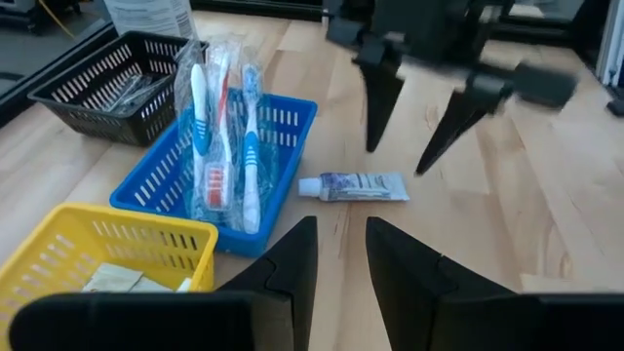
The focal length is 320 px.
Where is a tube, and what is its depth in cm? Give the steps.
Position in the image: (356, 185)
Edges: (297, 186), (405, 186)
Apparent size = 405 − 297 = 108 px
True size ≈ 10.1 cm
Distance = focal length × true size / apparent size = 320 × 10.1 / 108 = 29.9 cm
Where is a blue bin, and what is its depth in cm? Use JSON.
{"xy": [284, 136], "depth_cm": 32.1}
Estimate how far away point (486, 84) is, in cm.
20.3
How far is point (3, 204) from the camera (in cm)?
27.5
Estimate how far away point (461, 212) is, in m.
0.29
